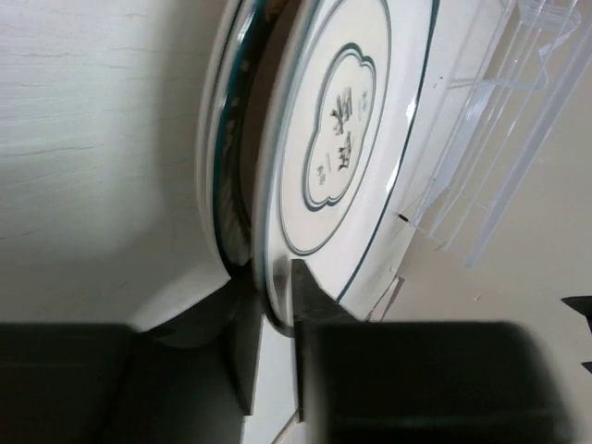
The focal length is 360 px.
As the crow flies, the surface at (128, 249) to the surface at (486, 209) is 83.4 centimetres.
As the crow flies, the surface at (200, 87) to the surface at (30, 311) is 8.0 centimetres.
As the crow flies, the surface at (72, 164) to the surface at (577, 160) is 85.9 centimetres.
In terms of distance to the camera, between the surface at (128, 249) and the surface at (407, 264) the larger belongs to the surface at (407, 264).
